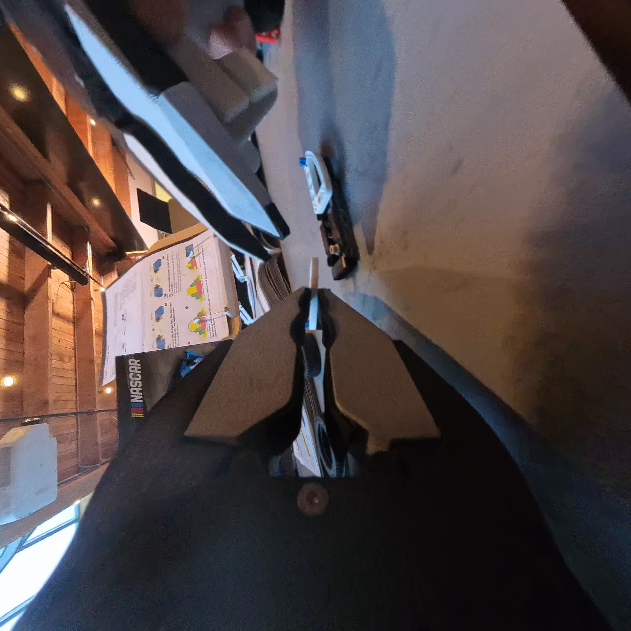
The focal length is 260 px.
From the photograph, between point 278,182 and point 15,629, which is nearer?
point 15,629

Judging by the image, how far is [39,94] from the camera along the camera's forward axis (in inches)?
136.45

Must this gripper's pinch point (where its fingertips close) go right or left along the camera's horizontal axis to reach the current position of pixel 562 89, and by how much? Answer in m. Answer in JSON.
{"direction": "right", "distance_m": 0.051}

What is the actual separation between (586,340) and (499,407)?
0.102 feet

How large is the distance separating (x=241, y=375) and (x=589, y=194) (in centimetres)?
9.3

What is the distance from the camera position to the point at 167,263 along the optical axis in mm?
666

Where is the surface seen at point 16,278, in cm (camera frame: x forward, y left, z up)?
(375.0, 422.9, 51.9)

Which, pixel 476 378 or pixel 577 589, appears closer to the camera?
pixel 577 589

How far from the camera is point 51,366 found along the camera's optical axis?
3.701 m

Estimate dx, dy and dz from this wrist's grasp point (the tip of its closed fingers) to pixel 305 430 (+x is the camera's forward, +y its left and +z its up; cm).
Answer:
(13.6, 1.0, -14.0)

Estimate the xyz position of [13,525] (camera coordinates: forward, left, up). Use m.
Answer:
(2.342, 2.673, -1.862)

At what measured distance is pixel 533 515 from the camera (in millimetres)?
51

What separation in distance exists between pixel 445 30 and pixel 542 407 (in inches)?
4.26

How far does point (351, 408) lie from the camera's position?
71 mm

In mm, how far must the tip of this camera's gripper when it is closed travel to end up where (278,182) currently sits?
188

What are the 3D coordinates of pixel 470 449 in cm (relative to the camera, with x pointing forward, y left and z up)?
(6.2, -3.6, -3.1)

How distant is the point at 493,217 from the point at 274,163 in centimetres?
27.6

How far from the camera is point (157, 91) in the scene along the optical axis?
3.64 inches

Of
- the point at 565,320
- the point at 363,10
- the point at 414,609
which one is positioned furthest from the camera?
the point at 363,10

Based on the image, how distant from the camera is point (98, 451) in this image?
454.3cm

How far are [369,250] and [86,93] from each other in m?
0.155

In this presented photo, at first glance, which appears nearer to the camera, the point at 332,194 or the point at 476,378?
the point at 476,378

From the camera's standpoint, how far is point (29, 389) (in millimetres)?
3530

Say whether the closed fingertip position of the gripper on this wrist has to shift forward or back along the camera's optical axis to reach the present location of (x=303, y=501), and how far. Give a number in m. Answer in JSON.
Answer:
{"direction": "back", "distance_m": 0.101}

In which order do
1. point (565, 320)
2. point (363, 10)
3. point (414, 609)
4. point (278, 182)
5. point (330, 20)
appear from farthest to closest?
1. point (278, 182)
2. point (330, 20)
3. point (363, 10)
4. point (565, 320)
5. point (414, 609)

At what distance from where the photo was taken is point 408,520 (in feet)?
0.155

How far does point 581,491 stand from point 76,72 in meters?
0.230
